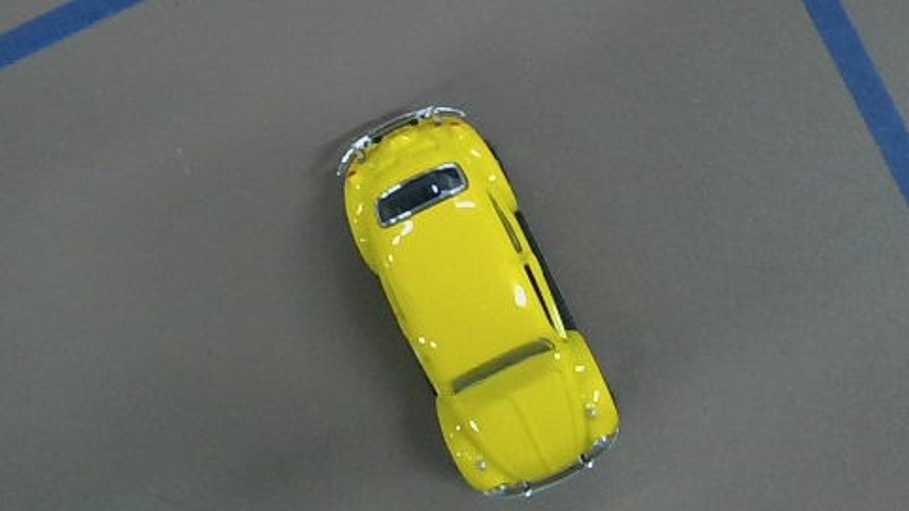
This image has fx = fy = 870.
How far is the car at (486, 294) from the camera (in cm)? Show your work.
Actual size ≈ 3.9 cm
Edges: (404, 334), (547, 266)
Apparent size = √((547 - 404)² + (334 - 266)²) = 158 px
Depth = focal length × actual size / apparent size = 870 × 3.9 / 158 = 21.5 cm
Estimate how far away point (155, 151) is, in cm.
24.8
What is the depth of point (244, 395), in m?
0.24
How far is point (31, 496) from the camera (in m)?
0.24
